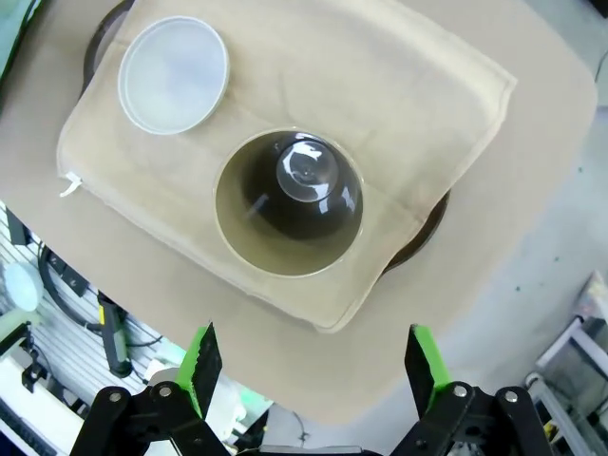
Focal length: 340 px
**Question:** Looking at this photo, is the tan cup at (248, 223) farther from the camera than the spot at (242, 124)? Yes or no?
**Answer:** No

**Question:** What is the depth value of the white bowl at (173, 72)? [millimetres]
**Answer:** 301 mm

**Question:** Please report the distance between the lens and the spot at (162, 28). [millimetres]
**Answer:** 269 mm

